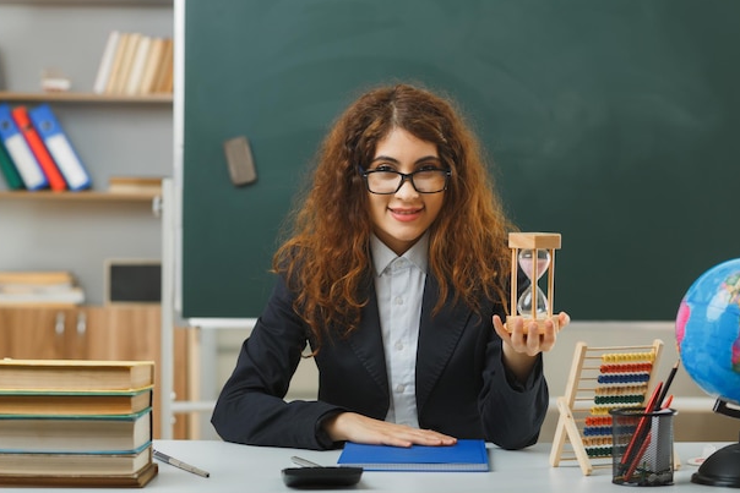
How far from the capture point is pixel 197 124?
348cm

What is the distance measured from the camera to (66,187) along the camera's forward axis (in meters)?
4.82

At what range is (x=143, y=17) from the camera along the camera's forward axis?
5.00 metres

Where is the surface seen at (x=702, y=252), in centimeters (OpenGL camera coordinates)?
(109, -2, -345)

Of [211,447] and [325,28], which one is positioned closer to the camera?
[211,447]

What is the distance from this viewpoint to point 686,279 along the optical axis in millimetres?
3463

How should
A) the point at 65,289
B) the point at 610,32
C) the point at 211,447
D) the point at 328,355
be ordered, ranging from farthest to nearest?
the point at 65,289 > the point at 610,32 > the point at 328,355 > the point at 211,447

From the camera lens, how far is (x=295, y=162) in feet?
11.4

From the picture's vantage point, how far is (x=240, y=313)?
3.48m

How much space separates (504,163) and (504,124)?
0.13 m

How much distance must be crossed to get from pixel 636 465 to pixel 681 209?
2074 mm

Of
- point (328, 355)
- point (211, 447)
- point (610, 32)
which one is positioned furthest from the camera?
point (610, 32)

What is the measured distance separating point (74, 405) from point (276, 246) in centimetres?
197

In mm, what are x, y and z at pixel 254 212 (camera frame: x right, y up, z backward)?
(-385, 114, -3484)

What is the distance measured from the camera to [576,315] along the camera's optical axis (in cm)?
346

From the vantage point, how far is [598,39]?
3460 millimetres

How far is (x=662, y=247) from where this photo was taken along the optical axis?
346cm

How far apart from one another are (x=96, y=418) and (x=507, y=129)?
2.23m

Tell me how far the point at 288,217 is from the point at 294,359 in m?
1.20

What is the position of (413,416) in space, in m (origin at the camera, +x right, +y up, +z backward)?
(0.09, -0.37, -2.25)

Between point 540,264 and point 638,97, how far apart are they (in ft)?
6.45

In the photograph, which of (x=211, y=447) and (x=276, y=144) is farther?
(x=276, y=144)

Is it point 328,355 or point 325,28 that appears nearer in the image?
point 328,355
